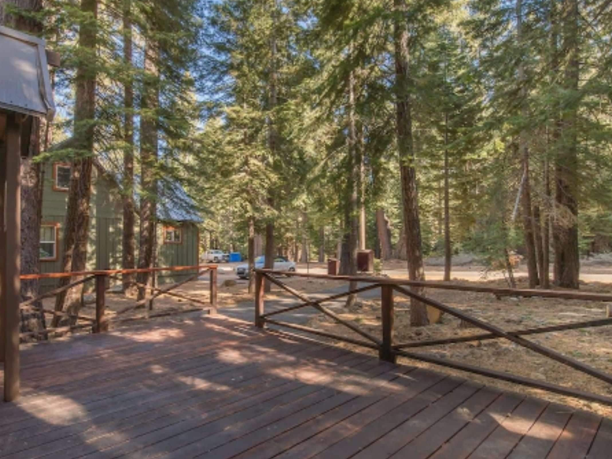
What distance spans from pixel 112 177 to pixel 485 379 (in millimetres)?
7886

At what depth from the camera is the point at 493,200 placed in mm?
9754

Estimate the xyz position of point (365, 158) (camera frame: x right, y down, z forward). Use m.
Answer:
(1.37, -1.67, 9.06)

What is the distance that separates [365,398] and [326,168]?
7585 mm

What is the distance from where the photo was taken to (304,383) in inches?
132

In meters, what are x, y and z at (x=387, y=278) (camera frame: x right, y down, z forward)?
(0.90, 0.55, 4.28)

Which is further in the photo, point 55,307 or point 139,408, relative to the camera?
point 55,307

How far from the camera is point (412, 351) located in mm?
5677

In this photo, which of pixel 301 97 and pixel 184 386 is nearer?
pixel 184 386

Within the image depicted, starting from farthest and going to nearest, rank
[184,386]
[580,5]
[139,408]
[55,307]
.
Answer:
[55,307]
[580,5]
[184,386]
[139,408]

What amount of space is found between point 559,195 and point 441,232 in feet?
32.8

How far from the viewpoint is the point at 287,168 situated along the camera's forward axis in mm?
12541

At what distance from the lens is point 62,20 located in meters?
5.72

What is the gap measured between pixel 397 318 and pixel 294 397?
6048 mm

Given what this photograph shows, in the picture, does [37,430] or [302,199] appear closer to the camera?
[37,430]

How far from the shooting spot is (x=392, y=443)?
93.6 inches

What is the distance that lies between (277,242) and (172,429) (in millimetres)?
22827

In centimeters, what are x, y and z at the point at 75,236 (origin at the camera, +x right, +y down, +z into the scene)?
(-508, 15, 807)

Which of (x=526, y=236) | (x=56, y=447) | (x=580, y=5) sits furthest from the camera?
(x=526, y=236)

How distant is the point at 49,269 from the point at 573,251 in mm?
17401

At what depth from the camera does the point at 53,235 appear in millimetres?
12996

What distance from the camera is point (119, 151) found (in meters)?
7.41

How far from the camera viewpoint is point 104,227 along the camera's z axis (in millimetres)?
14474
